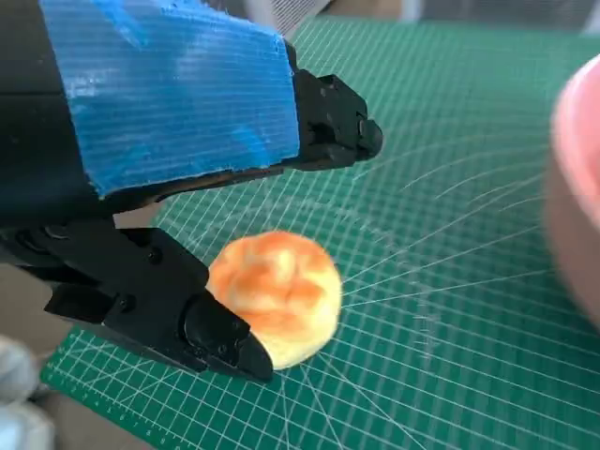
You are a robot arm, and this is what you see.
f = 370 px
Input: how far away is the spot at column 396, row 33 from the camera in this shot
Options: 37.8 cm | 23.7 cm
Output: 37.8 cm
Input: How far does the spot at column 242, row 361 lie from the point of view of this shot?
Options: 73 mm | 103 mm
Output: 103 mm
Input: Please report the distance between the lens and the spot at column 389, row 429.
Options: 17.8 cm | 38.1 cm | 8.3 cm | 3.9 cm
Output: 17.8 cm
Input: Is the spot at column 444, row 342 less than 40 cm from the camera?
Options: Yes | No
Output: Yes
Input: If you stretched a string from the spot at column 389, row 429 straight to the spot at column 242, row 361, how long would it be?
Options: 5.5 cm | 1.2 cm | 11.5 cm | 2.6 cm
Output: 11.5 cm
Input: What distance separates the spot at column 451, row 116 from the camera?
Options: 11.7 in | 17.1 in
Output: 11.7 in
